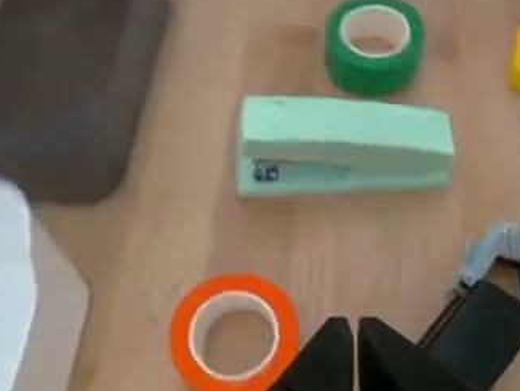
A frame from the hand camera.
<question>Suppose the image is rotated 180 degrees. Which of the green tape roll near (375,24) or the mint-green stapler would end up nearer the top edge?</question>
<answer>the mint-green stapler</answer>
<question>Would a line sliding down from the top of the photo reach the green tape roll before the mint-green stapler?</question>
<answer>yes</answer>
